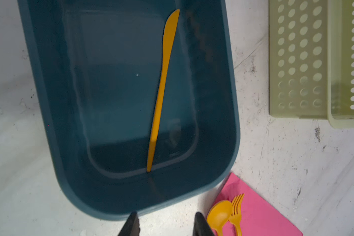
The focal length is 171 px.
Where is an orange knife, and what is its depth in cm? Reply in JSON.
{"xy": [162, 91], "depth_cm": 20.6}
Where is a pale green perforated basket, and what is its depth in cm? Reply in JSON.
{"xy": [297, 54], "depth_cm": 22.8}
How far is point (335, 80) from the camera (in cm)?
33.4
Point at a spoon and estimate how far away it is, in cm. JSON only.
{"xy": [220, 216], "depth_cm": 23.1}
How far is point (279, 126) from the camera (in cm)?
28.5
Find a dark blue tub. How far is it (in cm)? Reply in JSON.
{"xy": [218, 108], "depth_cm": 19.0}
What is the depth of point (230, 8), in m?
0.246
